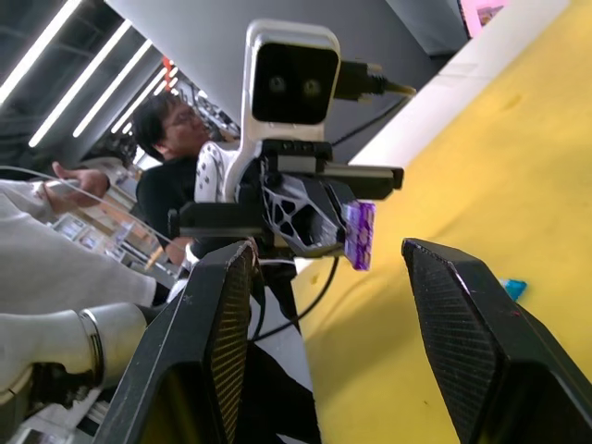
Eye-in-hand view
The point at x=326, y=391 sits 32.4 cm from the camera.
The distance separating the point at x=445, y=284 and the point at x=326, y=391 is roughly 28.5 cm.
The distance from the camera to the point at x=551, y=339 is 6.1 cm.
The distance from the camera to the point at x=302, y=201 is 12.0 cm.
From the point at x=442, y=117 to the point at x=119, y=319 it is 43.1 cm.
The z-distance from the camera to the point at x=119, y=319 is 31.2 cm.
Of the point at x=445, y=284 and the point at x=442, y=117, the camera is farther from the point at x=442, y=117.
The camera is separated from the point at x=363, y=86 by 20.5 cm.
